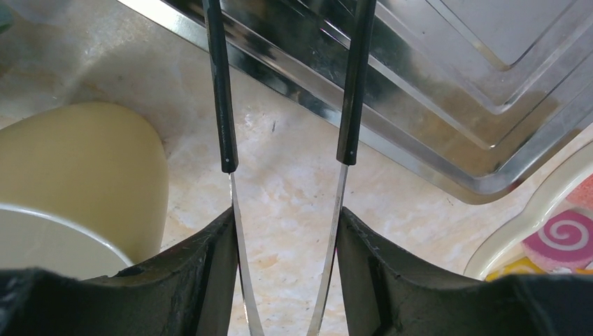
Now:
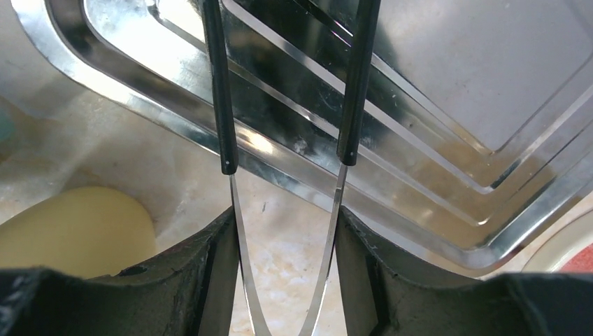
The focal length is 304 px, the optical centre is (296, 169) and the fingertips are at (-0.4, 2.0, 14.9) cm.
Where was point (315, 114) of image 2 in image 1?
[325, 20]
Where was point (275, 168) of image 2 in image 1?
[285, 76]
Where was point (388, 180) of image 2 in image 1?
[399, 98]
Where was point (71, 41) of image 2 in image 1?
out of view
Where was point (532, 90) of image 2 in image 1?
out of view
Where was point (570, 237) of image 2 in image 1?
[578, 164]
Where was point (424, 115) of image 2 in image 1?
[439, 22]
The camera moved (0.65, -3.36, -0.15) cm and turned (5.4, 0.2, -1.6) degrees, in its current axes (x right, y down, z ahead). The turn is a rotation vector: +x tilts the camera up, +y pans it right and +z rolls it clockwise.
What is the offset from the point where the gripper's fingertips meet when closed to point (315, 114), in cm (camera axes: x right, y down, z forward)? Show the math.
In image 1: (325, 20)
Lens distortion: small
With the camera's turn undone = (325, 20) rotated by (-5.4, -0.2, 1.6) degrees = (326, 55)
Parallax in y = 55 - 114 = -59 px
Pixels from centre = 55 - 169 = -114 px
Depth = (focal length * move down - pixels from centre * move ahead) / parallax = (304 * (-3.36) - (-114) * (-0.15)) / (-59) = (-1021.44 - 17.1) / (-59) = -1038.54 / (-59) = 17.6 cm
Right of the camera = (x - centre x) * depth / focal length = (315 - 296) * 17.6 / 304 = 1.1 cm
Down from the camera = (y - centre y) * depth / focal length = (114 - 169) * 17.6 / 304 = -3.2 cm
From the fingertips = (right, down, depth) - fingertips = (1.1, -3.2, 17.6) - (-0.4, 2.0, 14.9) = (1.5, -5.2, 2.7) cm
Is that point where the fingertips would close? no
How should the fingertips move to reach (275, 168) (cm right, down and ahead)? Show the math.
In image 1: (285, 76)
Lens distortion: small
With the camera's turn undone = (285, 76) rotated by (-5.4, -0.2, 1.6) degrees = (286, 106)
Parallax in y = 106 - 168 = -62 px
Pixels from centre = 106 - 169 = -63 px
Depth = (focal length * move down - pixels from centre * move ahead) / parallax = (304 * (-3.36) - (-63) * (-0.15)) / (-62) = (-1021.44 - 9.45) / (-62) = -1030.89 / (-62) = 16.6 cm
Right of the camera = (x - centre x) * depth / focal length = (275 - 296) * 16.6 / 304 = -1.1 cm
Down from the camera = (y - centre y) * depth / focal length = (168 - 169) * 16.6 / 304 = -0.1 cm
From the fingertips = (right, down, depth) - fingertips = (-1.1, -0.1, 16.6) - (-0.4, 2.0, 14.9) = (-0.7, -2.1, 1.7) cm
Is that point where the fingertips would close? no
